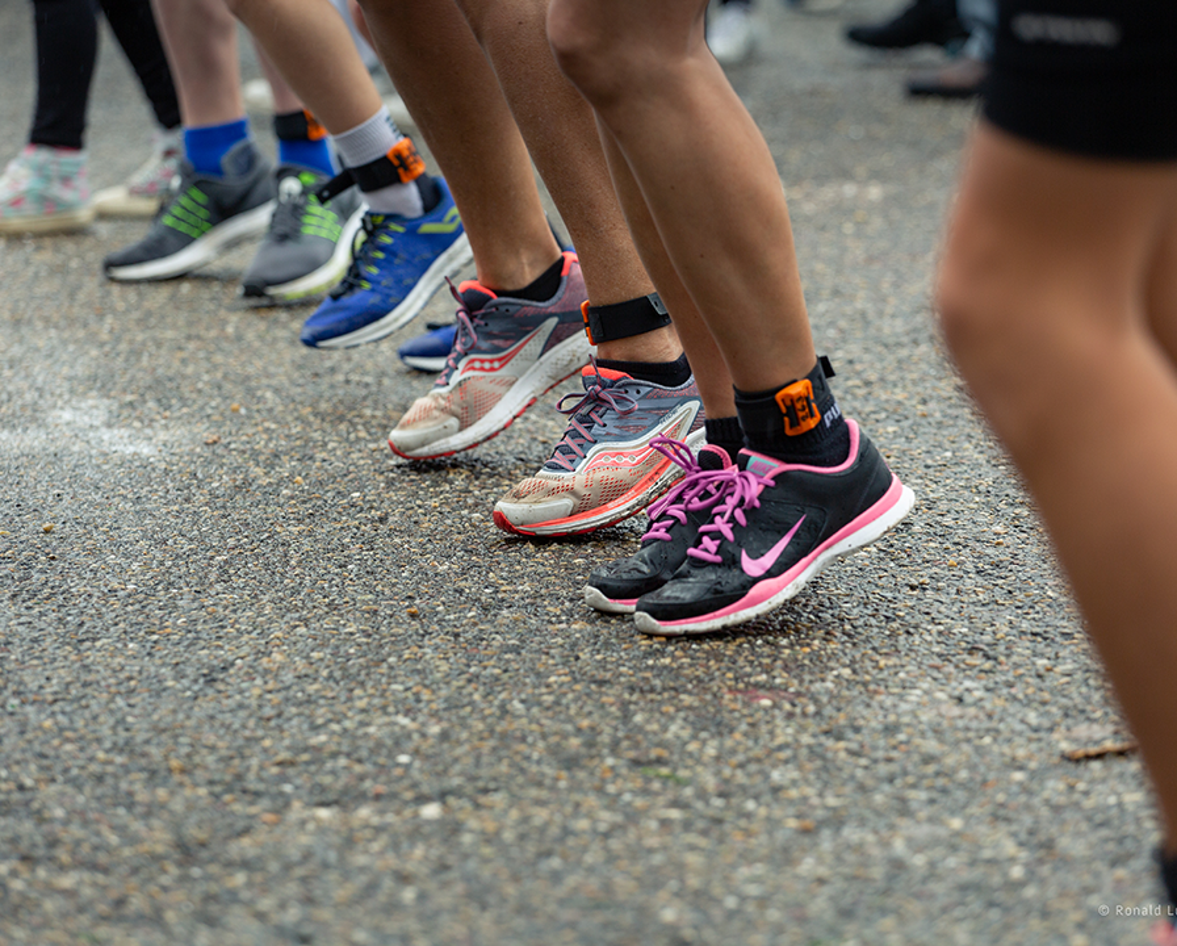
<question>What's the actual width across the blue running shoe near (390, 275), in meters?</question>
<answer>It measures about 0.10 m.</answer>
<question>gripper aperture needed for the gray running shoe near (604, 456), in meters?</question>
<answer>Just about 0.12 m.</answer>
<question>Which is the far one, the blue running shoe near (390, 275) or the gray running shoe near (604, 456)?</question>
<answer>The blue running shoe is the farther one.</answer>
